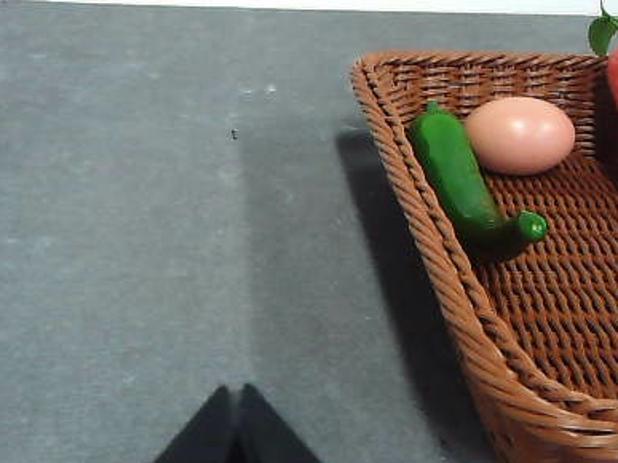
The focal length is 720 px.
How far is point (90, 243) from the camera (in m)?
0.366
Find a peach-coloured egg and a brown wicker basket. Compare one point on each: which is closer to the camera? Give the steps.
Peach-coloured egg: at (521, 134), depth: about 39.4 cm
Brown wicker basket: at (596, 340), depth: about 29.9 cm
Depths: 29.9 < 39.4
Answer: brown wicker basket
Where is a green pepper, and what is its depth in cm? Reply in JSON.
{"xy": [489, 237], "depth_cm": 31.8}
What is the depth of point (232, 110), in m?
0.506
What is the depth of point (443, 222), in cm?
27.5
